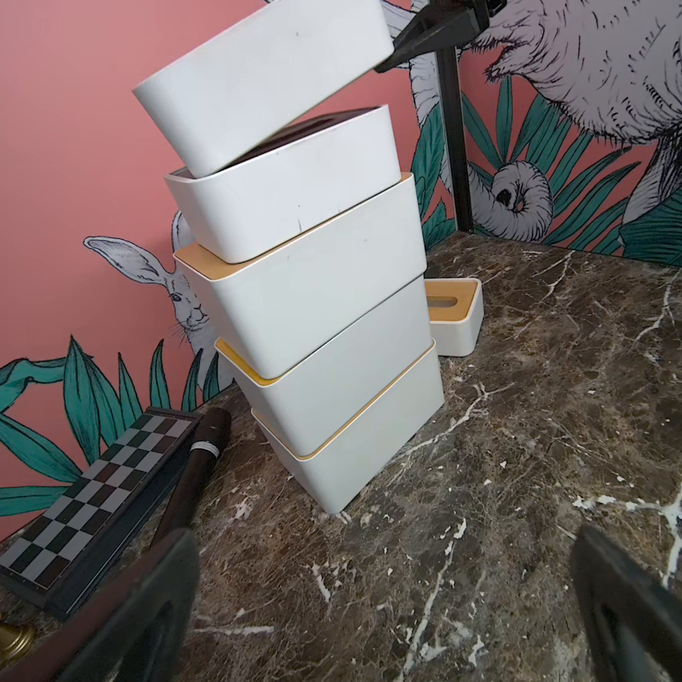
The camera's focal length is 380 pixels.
Estimate the left/right move needed to align the gripper with the top box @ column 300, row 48.
A: left by 5.4 cm B: right by 5.4 cm
A

how far do I still have to push forward to be even with the top box
A: 119.0 cm B: 257.8 cm C: 55.0 cm D: 25.4 cm
D

